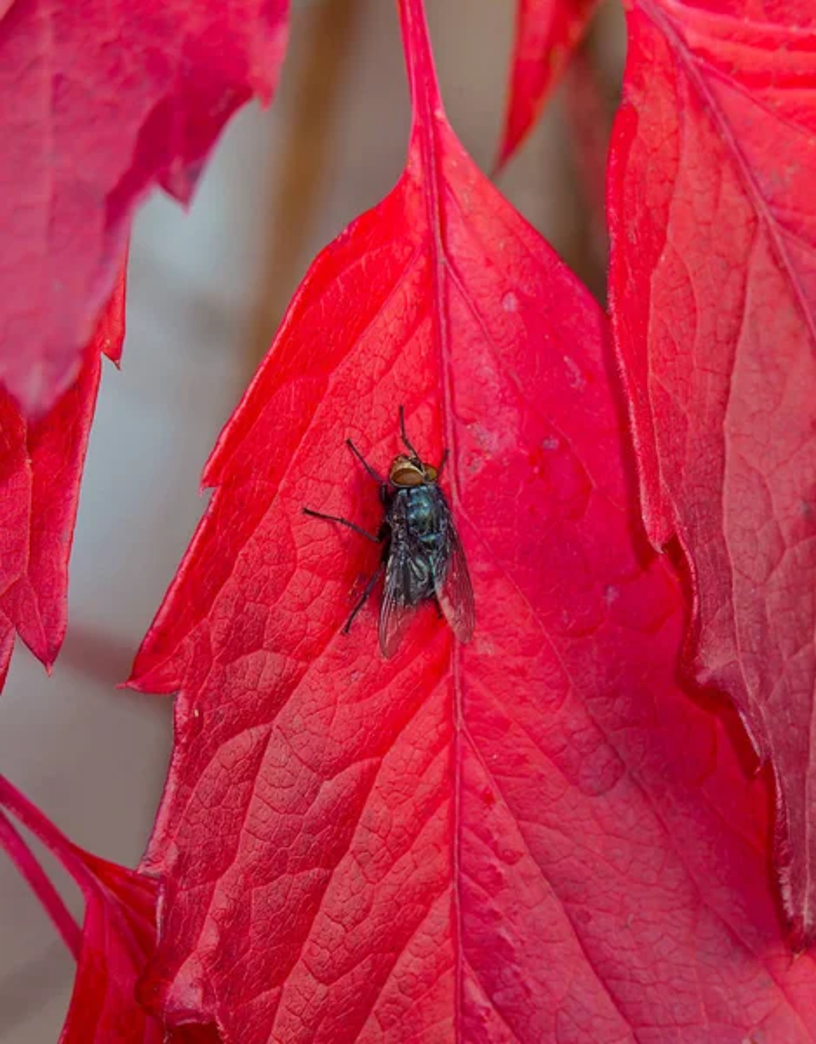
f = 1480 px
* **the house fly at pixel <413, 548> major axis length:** 1.3 cm
